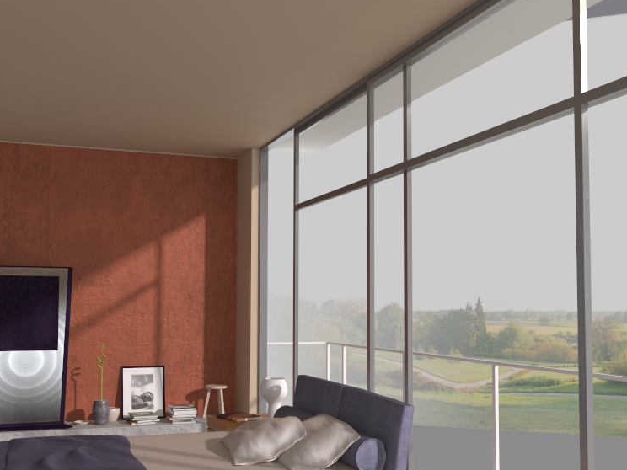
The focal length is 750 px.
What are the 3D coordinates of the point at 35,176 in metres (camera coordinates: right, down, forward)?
(-2.89, -0.61, 7.75)

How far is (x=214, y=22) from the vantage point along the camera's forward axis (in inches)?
178

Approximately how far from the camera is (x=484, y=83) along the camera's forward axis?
2427 cm

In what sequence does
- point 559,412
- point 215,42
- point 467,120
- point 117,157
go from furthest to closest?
point 467,120 → point 559,412 → point 117,157 → point 215,42

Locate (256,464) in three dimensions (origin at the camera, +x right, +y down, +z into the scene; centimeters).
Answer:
(-32, 130, 418)

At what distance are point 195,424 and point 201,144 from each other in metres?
2.90

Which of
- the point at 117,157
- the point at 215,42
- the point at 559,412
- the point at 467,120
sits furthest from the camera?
the point at 467,120

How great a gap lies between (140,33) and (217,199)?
383cm

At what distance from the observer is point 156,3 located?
4235 mm

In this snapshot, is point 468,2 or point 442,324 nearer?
point 468,2

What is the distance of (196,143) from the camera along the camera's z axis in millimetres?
7806

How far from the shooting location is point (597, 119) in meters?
23.1

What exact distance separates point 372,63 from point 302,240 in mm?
20535

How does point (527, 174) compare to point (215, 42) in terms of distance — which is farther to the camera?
point (527, 174)

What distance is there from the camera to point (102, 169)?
7.99 metres

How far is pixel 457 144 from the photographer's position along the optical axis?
4364mm

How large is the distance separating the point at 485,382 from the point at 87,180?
1808 cm

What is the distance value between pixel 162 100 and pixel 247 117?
0.86 meters

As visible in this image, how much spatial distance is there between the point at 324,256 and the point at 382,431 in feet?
70.0

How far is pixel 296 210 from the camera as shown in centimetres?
706

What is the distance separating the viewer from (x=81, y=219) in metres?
7.87

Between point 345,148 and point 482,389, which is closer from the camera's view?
point 482,389

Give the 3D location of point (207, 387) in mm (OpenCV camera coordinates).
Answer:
(-1129, 1624, 7897)
